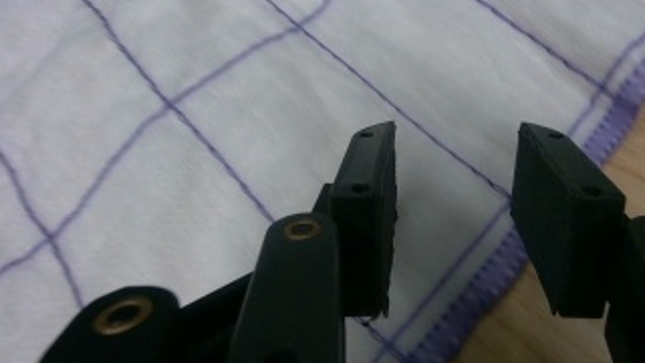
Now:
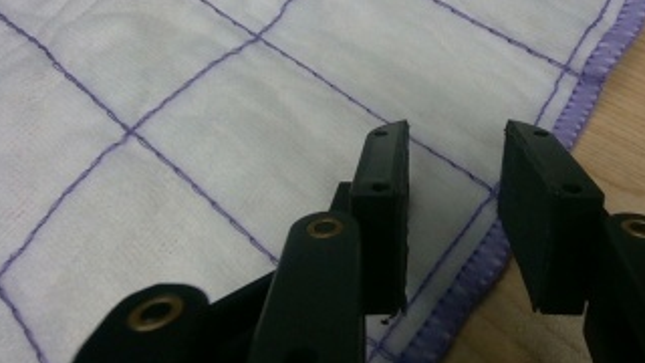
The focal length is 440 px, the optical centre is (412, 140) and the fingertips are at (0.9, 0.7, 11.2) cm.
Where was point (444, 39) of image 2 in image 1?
[481, 43]
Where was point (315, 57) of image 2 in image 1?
[352, 51]
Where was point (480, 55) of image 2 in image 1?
[516, 63]
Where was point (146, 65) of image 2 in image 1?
[190, 41]
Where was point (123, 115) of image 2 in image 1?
[165, 89]
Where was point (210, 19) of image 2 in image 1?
[255, 2]
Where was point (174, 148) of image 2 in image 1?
[211, 127]
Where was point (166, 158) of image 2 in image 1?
[202, 136]
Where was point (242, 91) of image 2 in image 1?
[279, 78]
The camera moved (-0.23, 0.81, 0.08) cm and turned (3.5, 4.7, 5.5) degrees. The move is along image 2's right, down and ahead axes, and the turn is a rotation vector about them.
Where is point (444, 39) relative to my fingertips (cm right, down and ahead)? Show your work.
Match in image 1: (481, 43)
Lens distortion: small
Without the rotation = (481, 43) rotated by (-3.5, -4.7, -5.5) degrees = (436, 67)
Shift in y = 67 − 39 = 28 px
Pixels from centre = 67 − 140 = -73 px
Depth = (focal length × move down − pixels from centre × move ahead) / shift = (440 × 0.81 − (-73) × 0.08) / 28 = (356.4 − (-5.84)) / 28 = 362.24 / 28 = 12.9 cm
Right of the camera = (x − centre x) × depth / focal length = (444 − 412) × 12.9 / 440 = 0.9 cm
Down from the camera = (y − centre y) × depth / focal length = (39 − 140) × 12.9 / 440 = -3.0 cm
Offset = (right, down, depth) − fingertips = (0.9, -3.0, 12.9) − (0.9, 0.7, 11.2) = (0.0, -3.7, 1.7) cm
Would the fingertips close on that exact spot? no
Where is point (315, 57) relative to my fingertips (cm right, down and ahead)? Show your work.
Match in image 1: (352, 51)
Lens distortion: small
Without the rotation = (352, 51) rotated by (-3.5, -4.7, -5.5) degrees = (309, 85)
Shift in y = 85 − 57 = 28 px
Pixels from centre = 85 − 140 = -55 px
Depth = (focal length × move down − pixels from centre × move ahead) / shift = (440 × 0.81 − (-55) × 0.08) / 28 = (356.4 − (-4.4)) / 28 = 360.8 / 28 = 12.9 cm
Right of the camera = (x − centre x) × depth / focal length = (315 − 412) × 12.9 / 440 = -2.8 cm
Down from the camera = (y − centre y) × depth / focal length = (57 − 140) × 12.9 / 440 = -2.4 cm
Offset = (right, down, depth) − fingertips = (-2.8, -2.4, 12.9) − (0.9, 0.7, 11.2) = (-3.7, -3.1, 1.7) cm
Would the fingertips close on that exact spot? no
